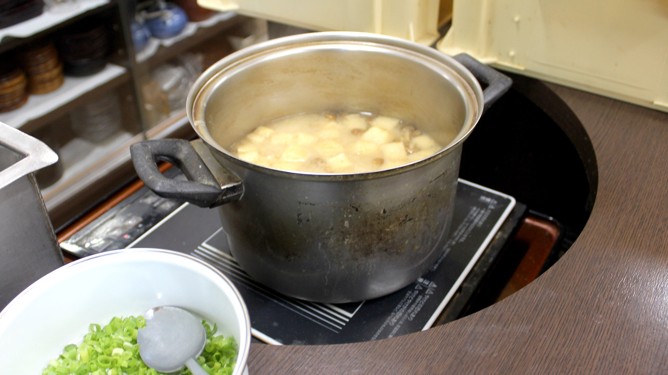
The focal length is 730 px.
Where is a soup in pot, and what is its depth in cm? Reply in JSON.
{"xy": [335, 143], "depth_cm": 71.3}
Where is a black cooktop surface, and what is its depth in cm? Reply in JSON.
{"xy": [284, 309], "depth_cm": 63.3}
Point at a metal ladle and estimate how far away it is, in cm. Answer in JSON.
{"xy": [171, 340], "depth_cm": 48.6}
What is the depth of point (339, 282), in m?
0.593
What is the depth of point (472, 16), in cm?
78.9
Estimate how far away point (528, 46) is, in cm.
77.3
